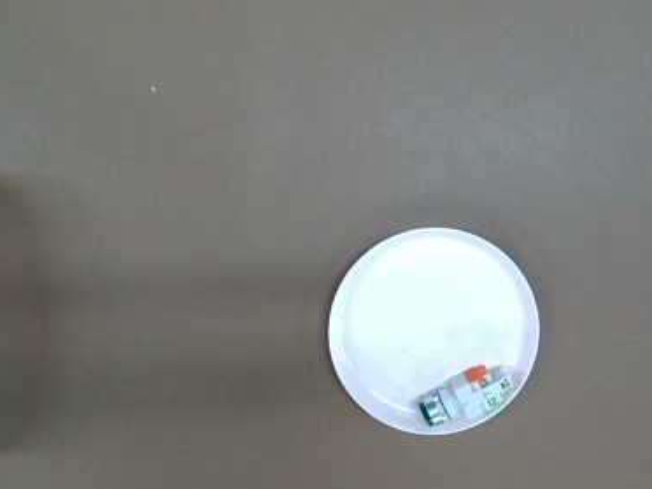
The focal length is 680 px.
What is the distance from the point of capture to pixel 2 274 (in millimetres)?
624

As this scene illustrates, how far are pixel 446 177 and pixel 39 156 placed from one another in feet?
1.18

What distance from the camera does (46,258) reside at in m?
0.62

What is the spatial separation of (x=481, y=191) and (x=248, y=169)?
0.673 ft

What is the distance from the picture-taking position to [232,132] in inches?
23.72

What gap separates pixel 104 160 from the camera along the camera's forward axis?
24.06 inches

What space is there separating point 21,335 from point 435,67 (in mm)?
441

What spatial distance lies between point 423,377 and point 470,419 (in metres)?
0.06

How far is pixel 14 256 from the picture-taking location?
2.042 feet

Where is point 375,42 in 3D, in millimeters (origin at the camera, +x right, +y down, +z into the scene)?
(44, -172, 589)

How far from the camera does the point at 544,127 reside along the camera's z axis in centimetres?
58.5

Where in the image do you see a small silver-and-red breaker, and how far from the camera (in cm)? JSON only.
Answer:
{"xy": [467, 395], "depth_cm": 56.8}

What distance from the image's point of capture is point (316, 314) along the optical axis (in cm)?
61.0

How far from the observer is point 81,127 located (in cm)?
61.0

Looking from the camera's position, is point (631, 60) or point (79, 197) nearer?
point (631, 60)

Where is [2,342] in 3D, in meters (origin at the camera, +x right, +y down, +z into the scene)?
(-0.294, 0.090, 0.629)

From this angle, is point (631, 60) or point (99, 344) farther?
point (99, 344)
